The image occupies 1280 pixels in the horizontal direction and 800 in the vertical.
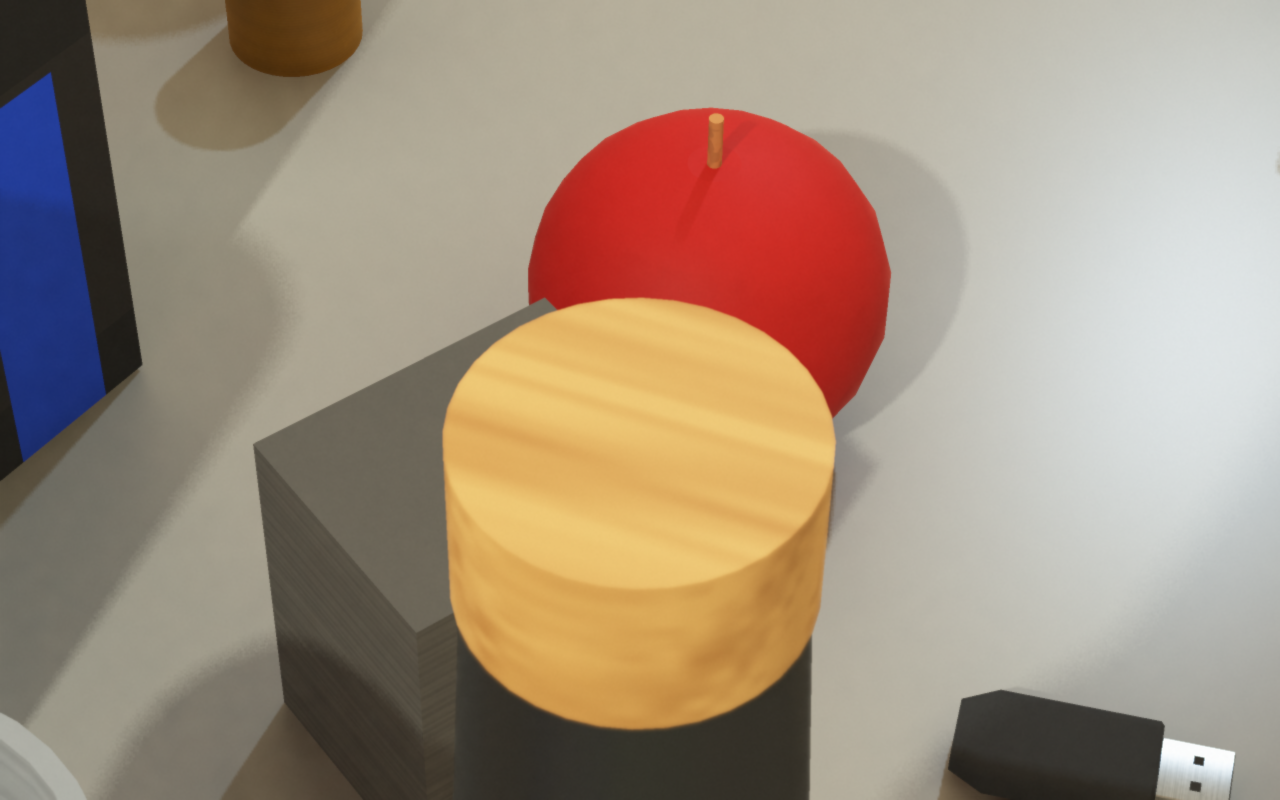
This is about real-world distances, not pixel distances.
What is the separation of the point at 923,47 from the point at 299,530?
219mm

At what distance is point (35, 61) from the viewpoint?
482mm

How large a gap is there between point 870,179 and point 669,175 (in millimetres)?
95

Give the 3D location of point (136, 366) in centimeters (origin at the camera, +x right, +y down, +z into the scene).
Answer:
(-9.3, -0.6, 54.7)

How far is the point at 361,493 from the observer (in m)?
0.443

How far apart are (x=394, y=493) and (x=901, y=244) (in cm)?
16.3

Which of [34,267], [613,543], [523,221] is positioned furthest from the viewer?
[523,221]

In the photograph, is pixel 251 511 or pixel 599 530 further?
pixel 251 511

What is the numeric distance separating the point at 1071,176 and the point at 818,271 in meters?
0.109

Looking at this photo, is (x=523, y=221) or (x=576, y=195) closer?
(x=576, y=195)

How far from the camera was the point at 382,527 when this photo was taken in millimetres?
439

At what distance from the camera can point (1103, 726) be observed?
48.4 centimetres

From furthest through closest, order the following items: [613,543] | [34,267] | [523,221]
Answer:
[523,221] → [34,267] → [613,543]

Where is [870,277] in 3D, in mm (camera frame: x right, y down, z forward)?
(39, -21, 508)

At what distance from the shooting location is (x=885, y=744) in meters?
0.493

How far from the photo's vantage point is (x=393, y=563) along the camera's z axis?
0.434 m

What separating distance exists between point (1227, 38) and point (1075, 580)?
0.154m

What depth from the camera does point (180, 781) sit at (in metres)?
0.486

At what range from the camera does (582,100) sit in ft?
1.974

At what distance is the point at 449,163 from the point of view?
1.930 ft

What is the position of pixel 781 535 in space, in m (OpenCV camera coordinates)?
(0.010, 0.010, 0.220)

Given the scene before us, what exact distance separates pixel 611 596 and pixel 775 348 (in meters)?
0.028
